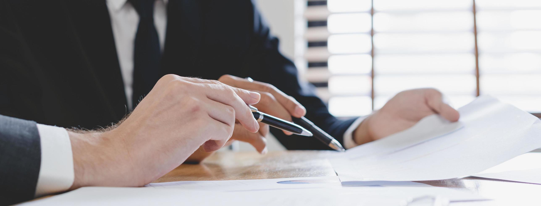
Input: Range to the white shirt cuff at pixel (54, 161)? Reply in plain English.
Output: Estimated at 16.6 inches.
